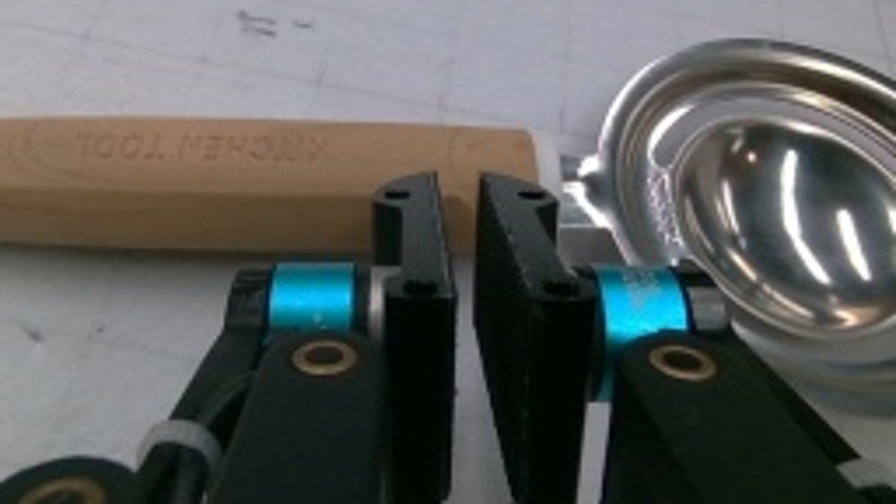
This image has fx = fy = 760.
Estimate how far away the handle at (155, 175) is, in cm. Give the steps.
Physical size ≈ 2.2 cm
Edges: (153, 251), (157, 118)
Apparent size = √((157 - 153)² + (251 - 118)²) = 133 px
Depth = focal length × physical size / apparent size = 760 × 2.2 / 133 = 12.6 cm
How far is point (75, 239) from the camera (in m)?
0.118
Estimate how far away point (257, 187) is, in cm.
11.6
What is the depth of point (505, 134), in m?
0.118
